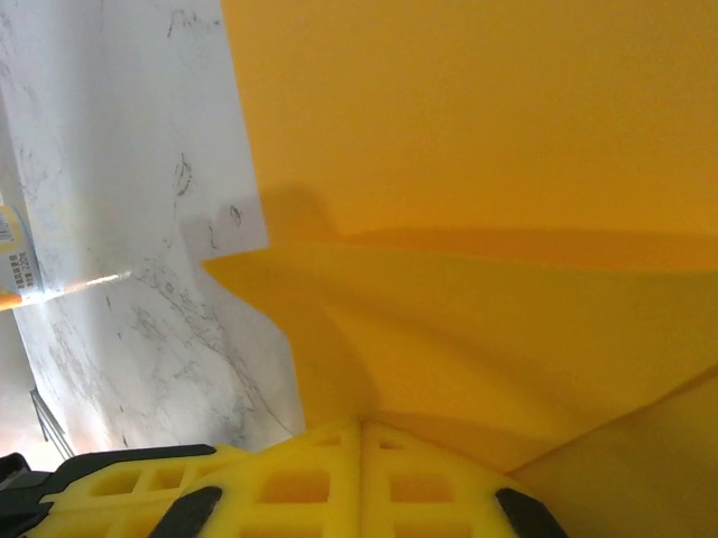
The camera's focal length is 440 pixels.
<question>Check whether point column 331, row 405 lies at a greater depth than point column 35, row 289. (yes/no)</question>
<answer>no</answer>
<question>Estimate the real-world distance between point column 491, row 132 and point column 116, row 243.</question>
<answer>16 centimetres</answer>
<question>Given 6 centimetres, is point column 292, row 122 nearer the camera than that? (yes/no)</question>
<answer>no</answer>
<question>What's the depth to point column 405, row 200?</question>
<answer>7 centimetres</answer>
